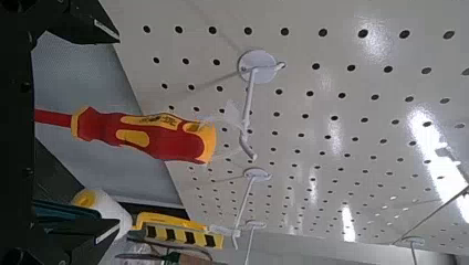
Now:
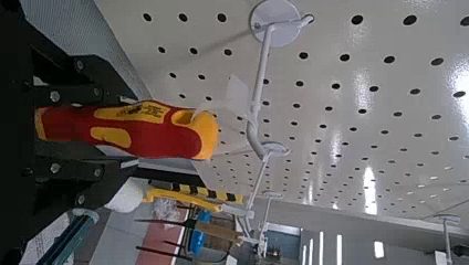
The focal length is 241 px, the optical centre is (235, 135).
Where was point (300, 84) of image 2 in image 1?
[277, 114]
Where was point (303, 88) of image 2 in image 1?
[279, 118]
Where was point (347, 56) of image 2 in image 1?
[312, 93]
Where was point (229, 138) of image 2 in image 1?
[216, 165]
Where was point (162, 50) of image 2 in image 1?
[164, 86]
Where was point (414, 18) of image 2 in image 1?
[353, 66]
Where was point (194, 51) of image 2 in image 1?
[191, 87]
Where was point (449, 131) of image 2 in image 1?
[396, 153]
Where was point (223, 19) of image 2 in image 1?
[218, 63]
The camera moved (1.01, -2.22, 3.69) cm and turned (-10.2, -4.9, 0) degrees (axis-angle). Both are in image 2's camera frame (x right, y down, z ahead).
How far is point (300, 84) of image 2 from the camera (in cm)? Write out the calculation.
Match in image 1: (277, 114)
Lens distortion: small
With the camera's turn undone = (277, 114) rotated by (10.2, 4.9, 0) degrees = (300, 69)
Parallax in y = 69 - 84 = -15 px
Pixels from centre = 69 - 135 = -66 px
Depth = (focal length × move down - pixels from centre × move ahead) / parallax = (241 × (-2.22) - (-66) × 3.69) / (-15) = (-535.02 - (-243.54)) / (-15) = -291.48 / (-15) = 19.4 cm
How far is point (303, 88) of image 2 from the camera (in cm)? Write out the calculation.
Match in image 1: (279, 118)
Lens distortion: small
With the camera's turn undone = (279, 118) rotated by (10.2, 4.9, 0) degrees = (302, 73)
Parallax in y = 73 - 88 = -15 px
Pixels from centre = 73 - 135 = -62 px
Depth = (focal length × move down - pixels from centre × move ahead) / parallax = (241 × (-2.22) - (-62) × 3.69) / (-15) = (-535.02 - (-228.78)) / (-15) = -306.24 / (-15) = 20.4 cm
